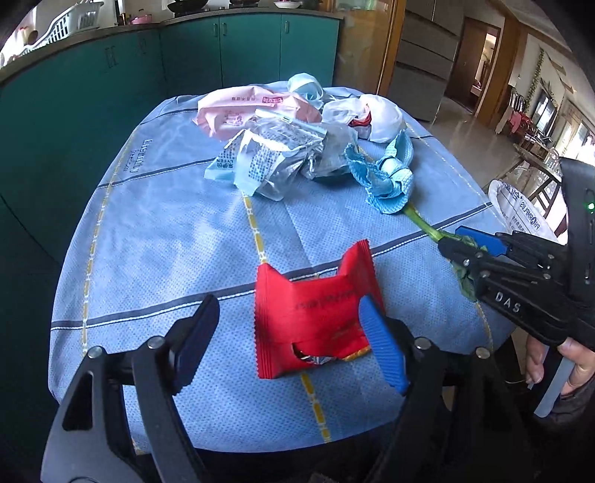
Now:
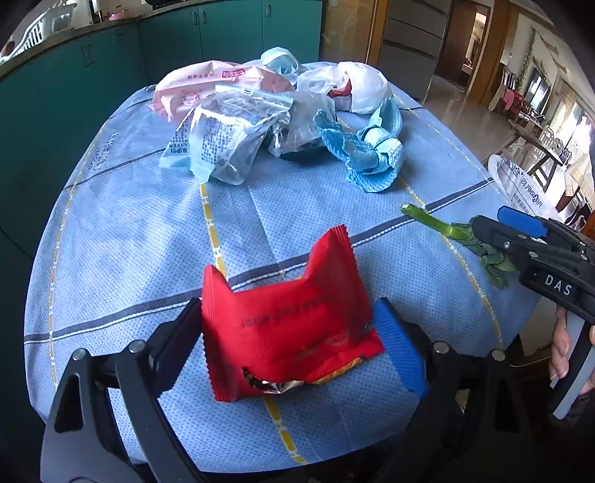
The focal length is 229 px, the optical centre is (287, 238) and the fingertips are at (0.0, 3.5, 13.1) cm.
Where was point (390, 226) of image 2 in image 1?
[401, 242]
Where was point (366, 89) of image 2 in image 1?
[384, 121]
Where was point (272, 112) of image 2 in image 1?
[309, 141]
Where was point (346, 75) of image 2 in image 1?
[367, 107]
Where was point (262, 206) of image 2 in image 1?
[298, 220]
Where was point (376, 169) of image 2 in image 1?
[391, 194]
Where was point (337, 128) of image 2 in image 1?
[362, 160]
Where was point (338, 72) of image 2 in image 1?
[360, 104]
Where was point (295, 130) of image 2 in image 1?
[327, 159]
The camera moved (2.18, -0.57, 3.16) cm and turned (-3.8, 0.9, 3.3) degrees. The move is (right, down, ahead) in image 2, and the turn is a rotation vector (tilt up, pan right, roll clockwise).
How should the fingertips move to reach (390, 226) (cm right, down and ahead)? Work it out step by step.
In image 1: (401, 242)
Lens distortion: small
With the camera's turn undone = (401, 242) rotated by (3.8, -0.9, -3.3) degrees = (396, 220)
Disparity in x = 396 - 390 = 6 px, too small to triangulate
Estimated depth ≈ 14.9 cm
Right of the camera ≈ 7.2 cm
Down from the camera ≈ -0.8 cm
From the fingertips = (right, down, depth) - fingertips = (7.2, -0.8, 14.9) - (0.0, 3.5, 13.1) = (7.2, -4.3, 1.8) cm
Between the fingers? no
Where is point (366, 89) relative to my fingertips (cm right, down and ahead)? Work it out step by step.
In image 1: (384, 121)
Lens distortion: too large to triangulate
Estimated depth ≈ 19.6 cm
Right of the camera ≈ 8.4 cm
Down from the camera ≈ -15.9 cm
From the fingertips = (right, down, depth) - fingertips = (8.4, -15.9, 19.6) - (0.0, 3.5, 13.1) = (8.4, -19.4, 6.5) cm
Between the fingers? no
